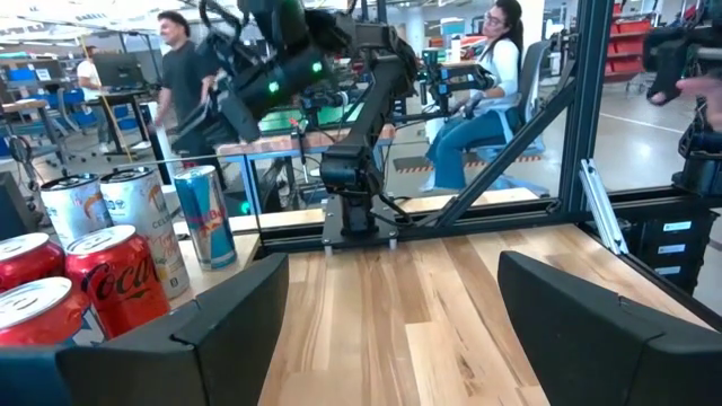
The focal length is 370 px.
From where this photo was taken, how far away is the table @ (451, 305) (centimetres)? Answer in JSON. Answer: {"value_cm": 45.7}
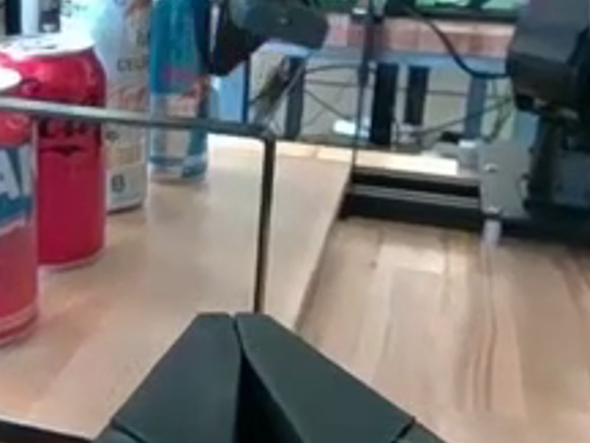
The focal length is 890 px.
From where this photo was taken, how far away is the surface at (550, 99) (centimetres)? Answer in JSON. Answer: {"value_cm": 67.5}
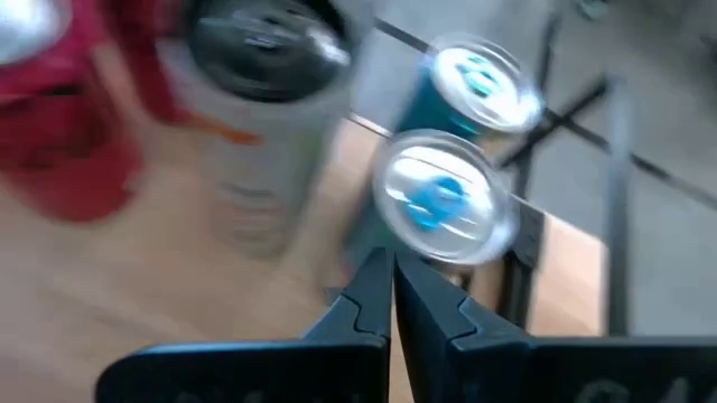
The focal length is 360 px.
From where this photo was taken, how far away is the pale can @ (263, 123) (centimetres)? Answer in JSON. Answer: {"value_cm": 10.6}
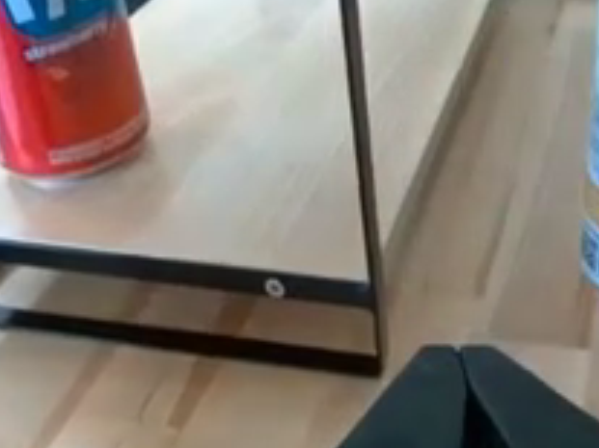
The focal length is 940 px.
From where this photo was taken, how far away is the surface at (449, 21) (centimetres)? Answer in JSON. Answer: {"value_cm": 49.1}
